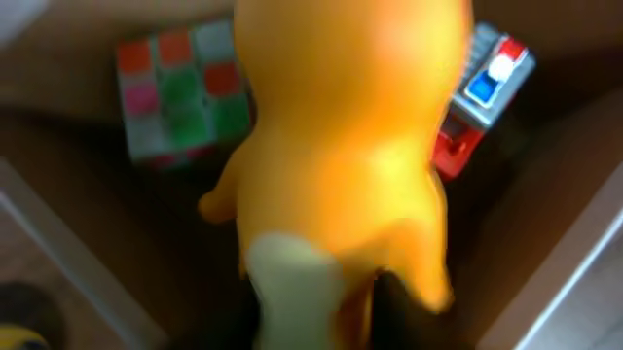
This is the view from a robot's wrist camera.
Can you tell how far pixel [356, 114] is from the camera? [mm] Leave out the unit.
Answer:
70
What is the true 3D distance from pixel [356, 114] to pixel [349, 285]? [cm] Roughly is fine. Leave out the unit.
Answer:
4
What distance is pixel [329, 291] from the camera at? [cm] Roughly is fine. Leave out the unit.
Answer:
7
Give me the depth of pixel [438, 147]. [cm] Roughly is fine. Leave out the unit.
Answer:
14
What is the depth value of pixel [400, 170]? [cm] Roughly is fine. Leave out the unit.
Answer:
8
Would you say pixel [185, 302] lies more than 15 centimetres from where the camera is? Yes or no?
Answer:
No.
